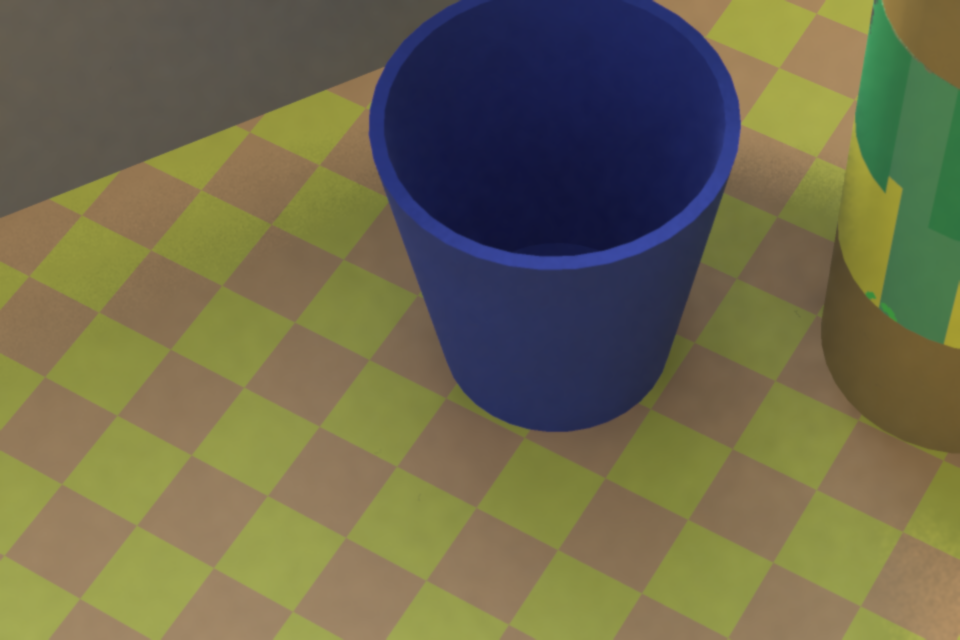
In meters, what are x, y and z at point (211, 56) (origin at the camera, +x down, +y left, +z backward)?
(-0.061, 0.062, -0.517)

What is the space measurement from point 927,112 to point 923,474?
0.349 feet

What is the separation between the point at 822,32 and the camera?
21.65 inches

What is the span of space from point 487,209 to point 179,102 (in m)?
0.081

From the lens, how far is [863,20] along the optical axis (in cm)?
55.2

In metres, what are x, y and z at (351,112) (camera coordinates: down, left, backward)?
(-0.050, 0.031, -0.541)

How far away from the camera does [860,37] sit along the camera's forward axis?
549mm

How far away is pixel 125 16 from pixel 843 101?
0.172 meters

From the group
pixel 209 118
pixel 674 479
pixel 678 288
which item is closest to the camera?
pixel 678 288

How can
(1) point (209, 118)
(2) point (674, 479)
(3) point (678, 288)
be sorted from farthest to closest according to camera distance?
(1) point (209, 118)
(2) point (674, 479)
(3) point (678, 288)

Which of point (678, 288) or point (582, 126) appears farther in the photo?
point (582, 126)

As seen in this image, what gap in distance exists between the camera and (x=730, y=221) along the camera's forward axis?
0.519m

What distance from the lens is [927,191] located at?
0.417 meters

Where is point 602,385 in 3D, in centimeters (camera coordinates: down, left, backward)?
(1.4, -2.6, -47.0)

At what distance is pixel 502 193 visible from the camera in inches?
19.56

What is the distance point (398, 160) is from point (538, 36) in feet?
0.139

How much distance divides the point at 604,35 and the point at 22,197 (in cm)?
14.9

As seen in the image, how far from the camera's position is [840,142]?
531 millimetres

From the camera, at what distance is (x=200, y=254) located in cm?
51.9

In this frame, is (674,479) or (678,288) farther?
(674,479)

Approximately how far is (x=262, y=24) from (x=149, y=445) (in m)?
0.102

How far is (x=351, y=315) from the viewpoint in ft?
1.666
